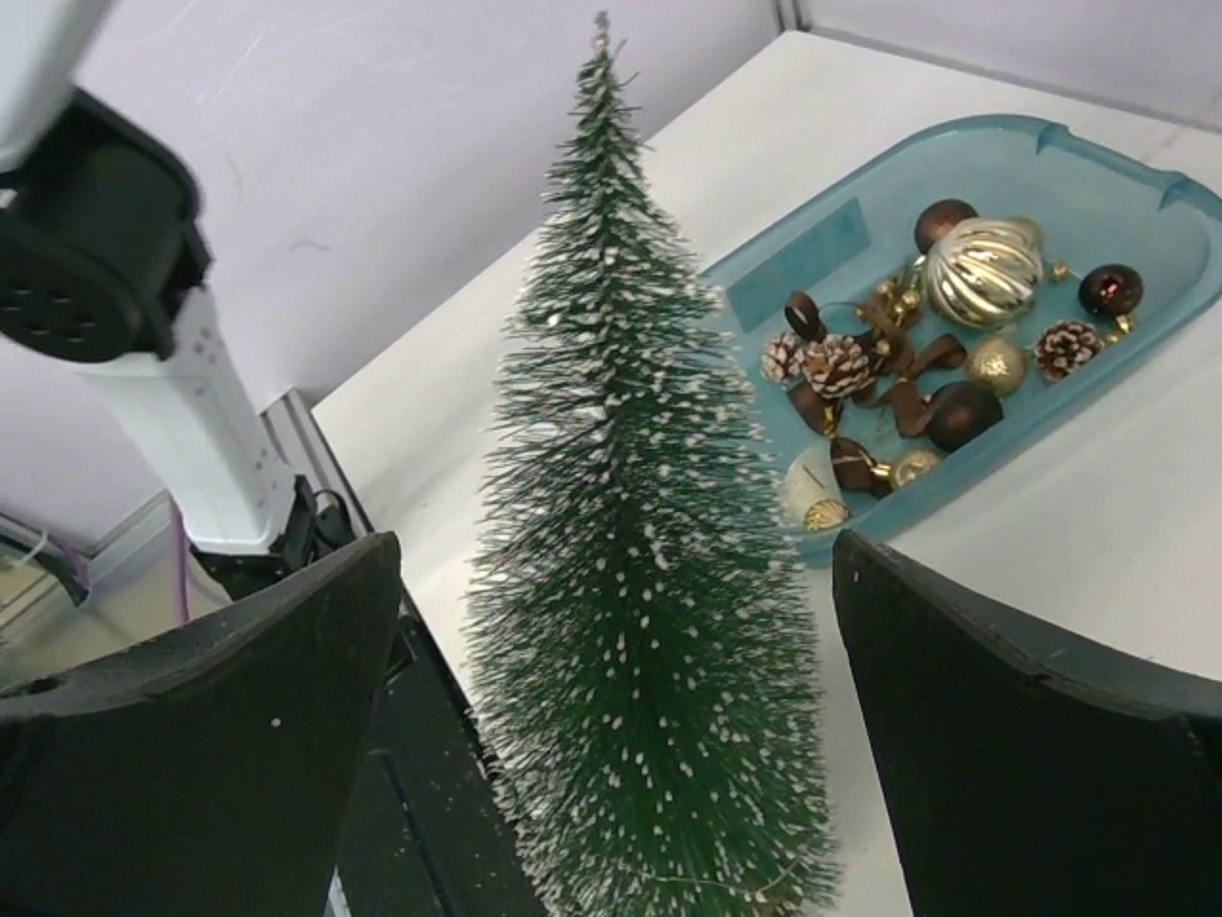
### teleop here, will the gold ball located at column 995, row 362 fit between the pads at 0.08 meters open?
yes

